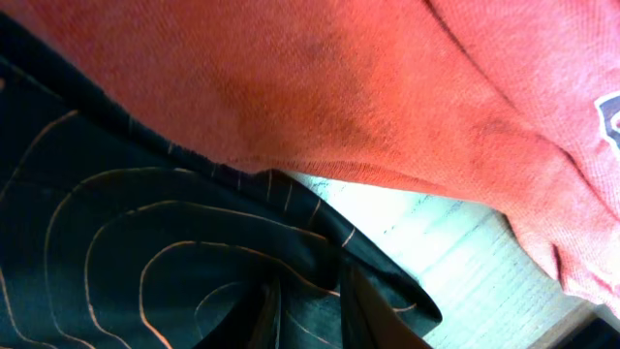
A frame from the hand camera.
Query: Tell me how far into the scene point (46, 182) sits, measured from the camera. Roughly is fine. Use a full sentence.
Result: The camera is separated from point (46, 182) by 7 cm.
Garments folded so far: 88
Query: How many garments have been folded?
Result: 88 garments have been folded so far.
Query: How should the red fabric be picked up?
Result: Pinch a fold gently and lift
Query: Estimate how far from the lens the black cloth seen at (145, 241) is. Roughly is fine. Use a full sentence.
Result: From the lens, the black cloth seen at (145, 241) is about 8 cm away.
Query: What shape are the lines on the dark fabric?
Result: Mostly curved, like nested arches
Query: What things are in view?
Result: A reddish cloth, a dark cloth with curved lines, a pale surface and dark gripper fingers are in view.
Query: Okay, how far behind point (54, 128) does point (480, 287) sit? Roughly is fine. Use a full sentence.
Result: From the viewpoint, point (480, 287) is farther than point (54, 128) by approximately 6 cm.
